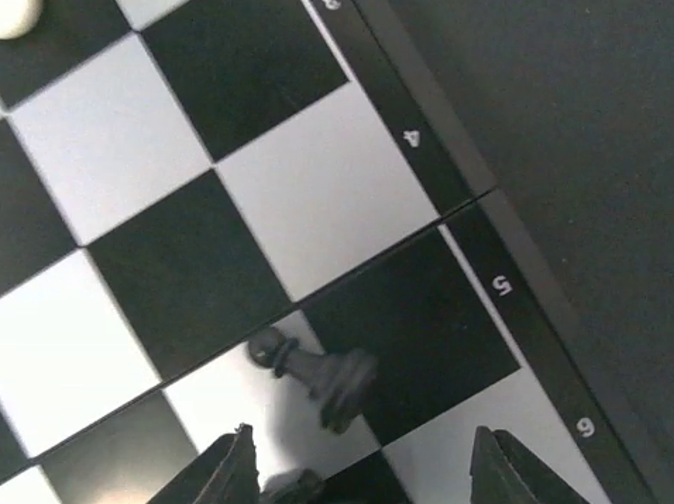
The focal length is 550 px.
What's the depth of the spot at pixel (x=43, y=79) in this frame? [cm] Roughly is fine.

It's about 11 centimetres away.

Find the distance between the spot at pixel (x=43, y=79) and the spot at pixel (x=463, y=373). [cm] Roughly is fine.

It comes to 10 centimetres.

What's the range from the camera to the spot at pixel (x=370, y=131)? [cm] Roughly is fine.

Its depth is about 11 centimetres.

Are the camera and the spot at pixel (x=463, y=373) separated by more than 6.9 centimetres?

Yes

